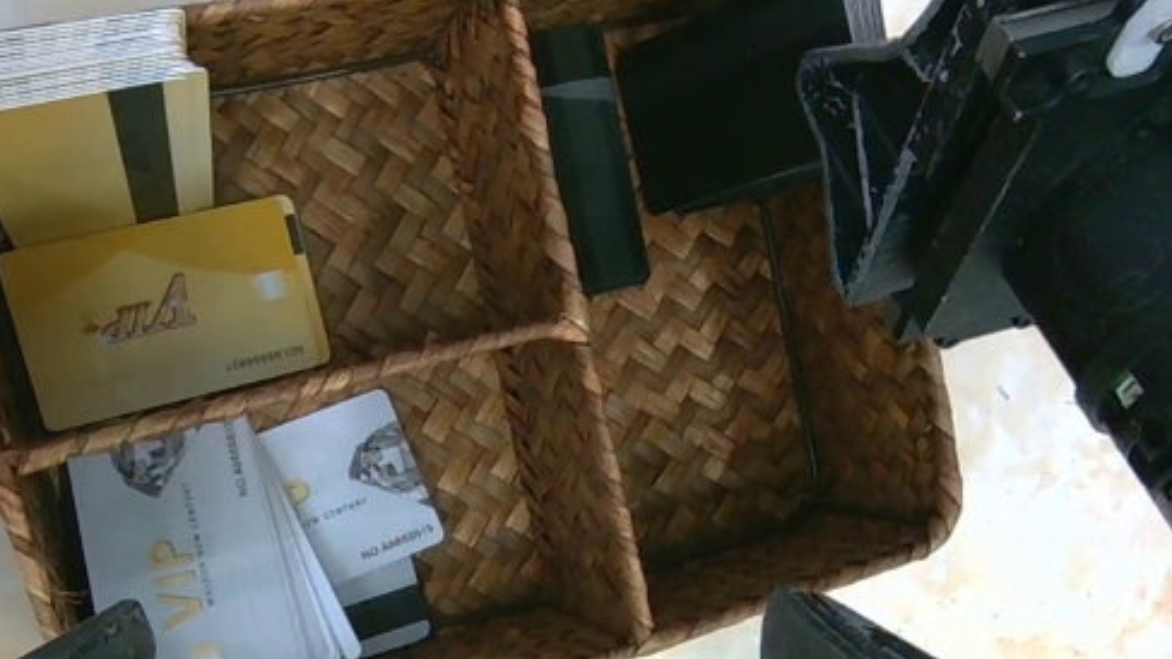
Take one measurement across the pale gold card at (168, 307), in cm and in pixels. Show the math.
Real size ≈ 8.8 cm
Opposite edges: (22, 344), (310, 273)
Size in the image = √((310 − 22)² + (344 − 273)²) = 297 px
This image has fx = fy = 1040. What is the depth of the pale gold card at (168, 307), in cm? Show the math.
Depth = focal length × real size ÷ size in the image = 1040 × 8.8 ÷ 297 = 30.8 cm
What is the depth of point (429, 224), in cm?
34.2
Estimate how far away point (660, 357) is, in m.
0.37
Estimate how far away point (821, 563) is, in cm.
32.6
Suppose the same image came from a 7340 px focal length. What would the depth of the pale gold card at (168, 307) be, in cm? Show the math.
Depth = focal length × real size ÷ size in the image = 7340 × 8.8 ÷ 297 = 217.5 cm
